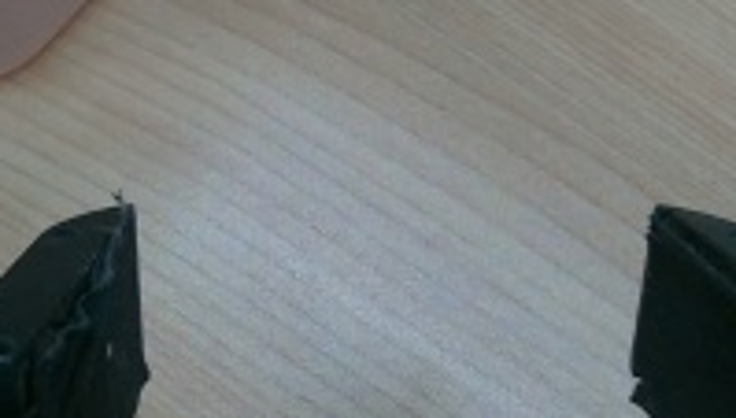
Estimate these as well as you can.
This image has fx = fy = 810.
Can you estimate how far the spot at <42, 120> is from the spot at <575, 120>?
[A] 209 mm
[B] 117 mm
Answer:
[B]
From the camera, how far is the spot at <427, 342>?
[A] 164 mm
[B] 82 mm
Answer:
[A]
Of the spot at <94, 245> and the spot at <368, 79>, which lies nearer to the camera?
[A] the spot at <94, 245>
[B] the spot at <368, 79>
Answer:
[A]
